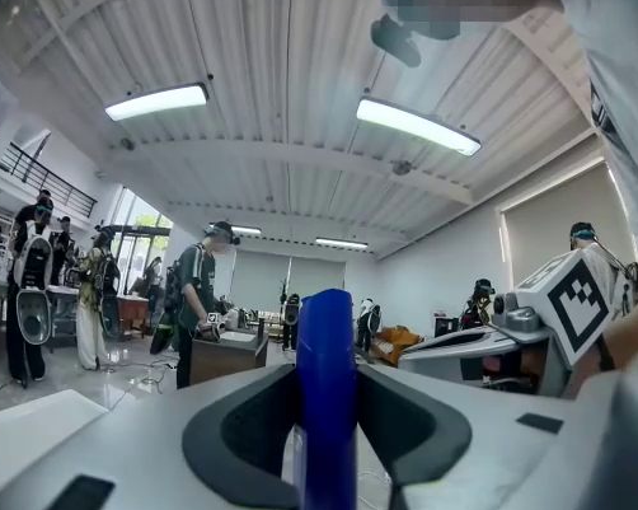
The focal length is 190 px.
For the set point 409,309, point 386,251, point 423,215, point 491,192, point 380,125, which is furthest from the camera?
point 386,251

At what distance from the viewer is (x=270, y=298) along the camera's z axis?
522.8 cm

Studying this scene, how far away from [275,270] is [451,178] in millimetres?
4582

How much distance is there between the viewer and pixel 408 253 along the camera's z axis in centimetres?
445.5

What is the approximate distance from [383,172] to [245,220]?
3.072 meters

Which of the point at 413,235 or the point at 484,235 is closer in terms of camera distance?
the point at 484,235

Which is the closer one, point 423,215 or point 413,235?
point 423,215

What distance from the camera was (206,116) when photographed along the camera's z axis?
1.744 meters

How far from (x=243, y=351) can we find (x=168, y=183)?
356.9 centimetres

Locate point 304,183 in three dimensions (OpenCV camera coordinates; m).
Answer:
(-0.237, -1.144, 3.011)

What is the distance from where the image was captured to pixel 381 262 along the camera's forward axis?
5.595 meters

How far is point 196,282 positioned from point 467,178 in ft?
11.100

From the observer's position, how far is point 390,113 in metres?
1.305

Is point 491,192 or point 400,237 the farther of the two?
point 400,237

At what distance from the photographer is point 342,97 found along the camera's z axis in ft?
5.036

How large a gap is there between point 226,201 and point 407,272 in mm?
4354

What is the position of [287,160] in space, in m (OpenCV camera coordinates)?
(-0.378, -1.140, 2.215)

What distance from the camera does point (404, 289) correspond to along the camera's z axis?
171.91 inches

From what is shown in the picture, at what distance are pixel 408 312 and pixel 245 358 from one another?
3890mm

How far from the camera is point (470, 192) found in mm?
2422

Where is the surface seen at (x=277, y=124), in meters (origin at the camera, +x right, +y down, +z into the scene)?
(-0.458, -1.442, 1.900)

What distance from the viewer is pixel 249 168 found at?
2.700 metres

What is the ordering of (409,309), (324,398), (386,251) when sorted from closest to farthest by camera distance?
(324,398)
(409,309)
(386,251)
